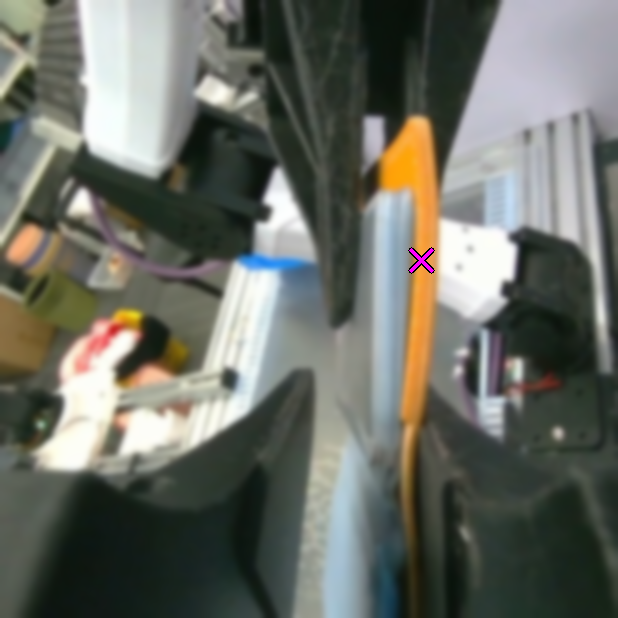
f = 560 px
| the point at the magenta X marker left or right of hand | Right |
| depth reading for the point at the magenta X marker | 10.5 centimeters |
